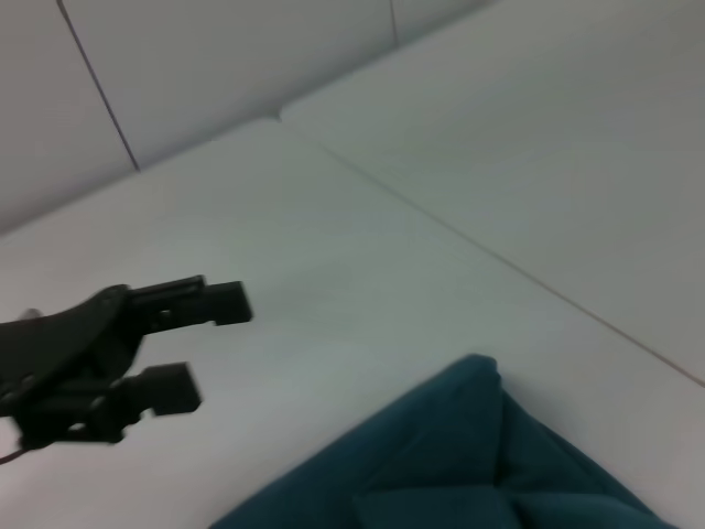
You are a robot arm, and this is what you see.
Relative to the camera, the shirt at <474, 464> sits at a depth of 0.411 metres.
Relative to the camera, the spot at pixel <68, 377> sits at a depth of 0.319 metres.
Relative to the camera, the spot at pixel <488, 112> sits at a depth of 0.758 metres.
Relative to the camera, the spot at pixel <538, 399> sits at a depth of 0.446 metres.
